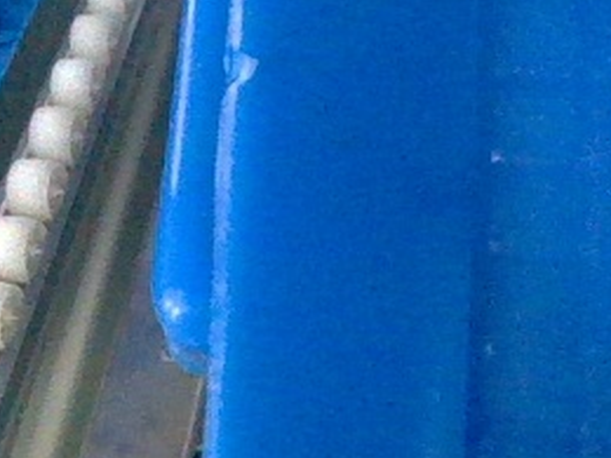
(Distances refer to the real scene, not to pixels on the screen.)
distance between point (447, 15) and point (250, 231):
21mm
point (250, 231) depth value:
64mm
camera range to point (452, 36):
68mm
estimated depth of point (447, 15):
68mm
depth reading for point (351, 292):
64mm
